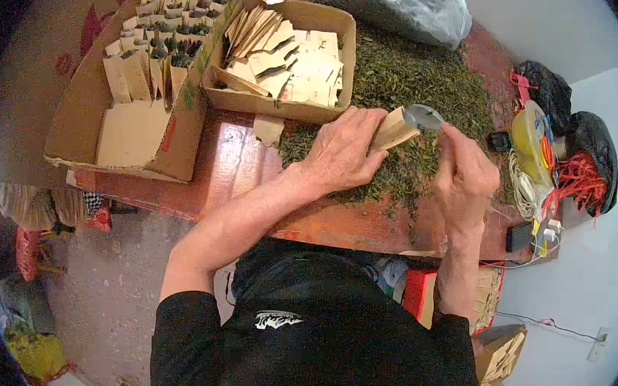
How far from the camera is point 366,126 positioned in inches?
10.97

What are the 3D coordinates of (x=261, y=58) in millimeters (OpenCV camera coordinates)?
(-78, -214, 310)

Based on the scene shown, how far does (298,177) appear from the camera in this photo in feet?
0.99

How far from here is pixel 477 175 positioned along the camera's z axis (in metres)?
0.18

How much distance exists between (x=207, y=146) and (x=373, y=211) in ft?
0.98

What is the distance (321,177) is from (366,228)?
5.36 inches

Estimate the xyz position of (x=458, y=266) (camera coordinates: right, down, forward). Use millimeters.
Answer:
(208, 103, 252)

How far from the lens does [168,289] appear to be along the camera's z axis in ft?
0.78

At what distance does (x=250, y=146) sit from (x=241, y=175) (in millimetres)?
48

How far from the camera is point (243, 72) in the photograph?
0.32m

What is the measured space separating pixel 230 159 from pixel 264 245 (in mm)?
196

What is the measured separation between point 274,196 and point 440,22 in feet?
1.54

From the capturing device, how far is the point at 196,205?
1.069 ft

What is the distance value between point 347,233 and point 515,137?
2.135 feet

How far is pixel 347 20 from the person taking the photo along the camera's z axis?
32.0 cm

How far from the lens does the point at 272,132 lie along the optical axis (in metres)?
0.34

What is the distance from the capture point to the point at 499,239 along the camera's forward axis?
1.405 ft

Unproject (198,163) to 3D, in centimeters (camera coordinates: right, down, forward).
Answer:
(-18.1, -4.9, 33.6)
